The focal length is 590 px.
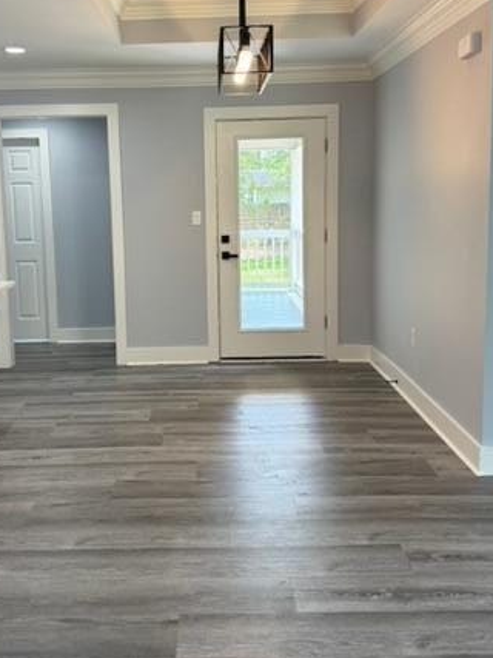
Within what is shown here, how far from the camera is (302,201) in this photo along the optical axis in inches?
194

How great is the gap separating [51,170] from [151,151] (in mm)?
1511

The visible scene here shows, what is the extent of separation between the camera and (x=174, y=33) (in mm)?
3822

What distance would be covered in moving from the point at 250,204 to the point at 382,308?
1.39 m

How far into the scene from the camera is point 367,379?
15.4 feet

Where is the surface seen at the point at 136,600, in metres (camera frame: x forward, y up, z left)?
(2.17, -0.96, 0.40)

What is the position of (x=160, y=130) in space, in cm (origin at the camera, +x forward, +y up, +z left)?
(476, 167, 72)

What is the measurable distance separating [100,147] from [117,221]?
1.26 m

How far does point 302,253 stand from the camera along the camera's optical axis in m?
5.03

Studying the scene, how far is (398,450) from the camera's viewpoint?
3.45 meters

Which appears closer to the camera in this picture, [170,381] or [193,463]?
[193,463]

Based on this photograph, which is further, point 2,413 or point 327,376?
point 327,376

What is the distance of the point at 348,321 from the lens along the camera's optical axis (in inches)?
204

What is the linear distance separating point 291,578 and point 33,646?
93 centimetres

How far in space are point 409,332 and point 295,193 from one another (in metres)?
1.56

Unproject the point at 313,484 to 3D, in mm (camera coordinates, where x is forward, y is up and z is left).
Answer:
(3024, -759, -323)

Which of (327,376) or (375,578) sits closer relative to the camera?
(375,578)

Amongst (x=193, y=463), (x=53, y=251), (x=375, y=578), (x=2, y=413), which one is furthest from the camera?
(x=53, y=251)

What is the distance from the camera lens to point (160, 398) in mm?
4286

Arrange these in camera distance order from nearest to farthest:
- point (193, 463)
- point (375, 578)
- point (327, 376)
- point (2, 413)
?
point (375, 578) → point (193, 463) → point (2, 413) → point (327, 376)

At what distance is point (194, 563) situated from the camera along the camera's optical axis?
239 centimetres

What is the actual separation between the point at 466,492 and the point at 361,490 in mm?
500

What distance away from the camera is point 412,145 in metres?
3.92
